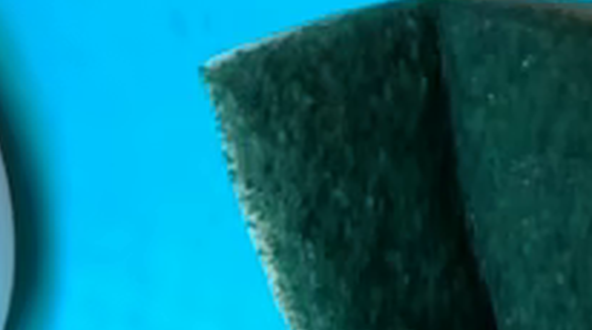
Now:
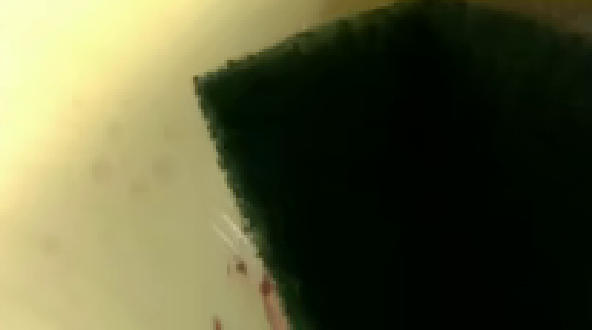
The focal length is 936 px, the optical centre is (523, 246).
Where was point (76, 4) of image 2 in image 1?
out of view
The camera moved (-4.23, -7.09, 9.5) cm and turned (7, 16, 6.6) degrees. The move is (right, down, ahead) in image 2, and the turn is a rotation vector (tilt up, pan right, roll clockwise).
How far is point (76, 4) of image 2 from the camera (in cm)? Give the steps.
Same point in image 1: out of view, so can't triangulate
Estimated depth ≈ 9.8 cm
